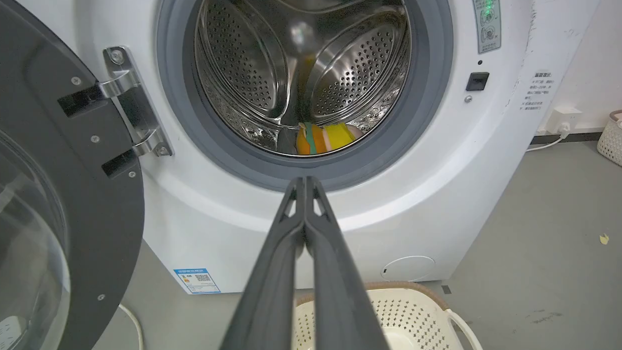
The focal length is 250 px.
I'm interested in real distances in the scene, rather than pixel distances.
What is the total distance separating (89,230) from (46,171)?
0.078 meters

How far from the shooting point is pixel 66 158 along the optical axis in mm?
225

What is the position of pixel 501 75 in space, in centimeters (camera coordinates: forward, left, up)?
(28.1, -22.7, 11.9)

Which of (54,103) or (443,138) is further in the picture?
(443,138)

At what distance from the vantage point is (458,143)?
34.1 centimetres

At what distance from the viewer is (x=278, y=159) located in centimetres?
43.7

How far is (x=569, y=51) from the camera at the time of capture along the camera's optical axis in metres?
0.248

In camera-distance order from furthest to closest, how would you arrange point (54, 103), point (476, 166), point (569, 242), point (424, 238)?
1. point (569, 242)
2. point (424, 238)
3. point (476, 166)
4. point (54, 103)

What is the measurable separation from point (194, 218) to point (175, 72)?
229 millimetres

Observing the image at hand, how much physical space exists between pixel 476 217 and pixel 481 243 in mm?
314

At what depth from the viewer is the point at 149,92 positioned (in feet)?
0.939

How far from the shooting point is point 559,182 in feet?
2.649

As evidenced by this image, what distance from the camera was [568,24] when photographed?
0.231 metres

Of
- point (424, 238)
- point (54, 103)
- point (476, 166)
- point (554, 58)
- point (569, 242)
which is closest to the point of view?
point (54, 103)

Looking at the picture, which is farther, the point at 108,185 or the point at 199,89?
the point at 199,89

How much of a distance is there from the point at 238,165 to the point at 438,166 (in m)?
0.299

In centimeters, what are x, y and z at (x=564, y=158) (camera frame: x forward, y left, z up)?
(89.7, -97.6, 6.2)

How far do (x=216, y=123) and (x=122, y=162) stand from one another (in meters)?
0.137

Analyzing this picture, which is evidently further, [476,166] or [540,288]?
[540,288]

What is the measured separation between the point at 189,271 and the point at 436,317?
478 mm

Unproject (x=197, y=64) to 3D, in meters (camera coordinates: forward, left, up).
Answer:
(0.298, 0.143, 0.138)

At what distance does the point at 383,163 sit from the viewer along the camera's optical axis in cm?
35.9

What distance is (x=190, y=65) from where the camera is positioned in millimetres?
283
